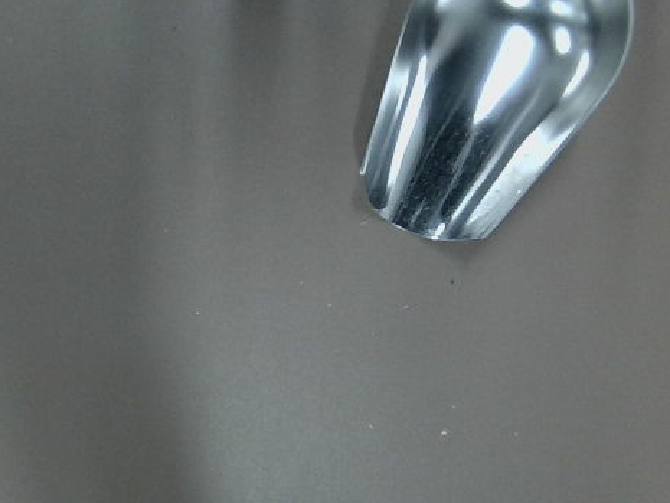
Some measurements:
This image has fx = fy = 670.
<question>how far is it the surface at <98, 329> to the surface at <358, 271>
Options: 6.3 cm | 13.3 cm</question>
<answer>13.3 cm</answer>
<question>Using depth, how far is the surface at <669, 226> from the surface at <641, 20>?
Options: 5.1 cm | 10.5 cm | 7.3 cm</question>
<answer>10.5 cm</answer>
<question>How far does the surface at <575, 345> sit from the surface at <404, 365>?
Options: 9.1 cm | 16.7 cm</question>
<answer>9.1 cm</answer>
<question>So how far away from us is the surface at <669, 226> in this picture?
Options: 35.7 cm | 9.1 cm | 4.6 cm | 18.0 cm</question>
<answer>35.7 cm</answer>
<question>What's the range from the camera to the surface at <575, 345>?
Options: 64.7 cm | 35.6 cm | 117.7 cm</question>
<answer>35.6 cm</answer>
<question>What's the distance to the surface at <404, 365> from the camera position?
Options: 4.0 cm | 16.9 cm | 8.2 cm | 34.6 cm</question>
<answer>34.6 cm</answer>
<question>Could you estimate how far the surface at <358, 271> is from the camera?
Options: 113.8 cm | 62.1 cm | 33.9 cm</question>
<answer>33.9 cm</answer>
<question>For this image, is the surface at <98, 329> less than 16 cm away from the camera?
Options: Yes | No</question>
<answer>No</answer>
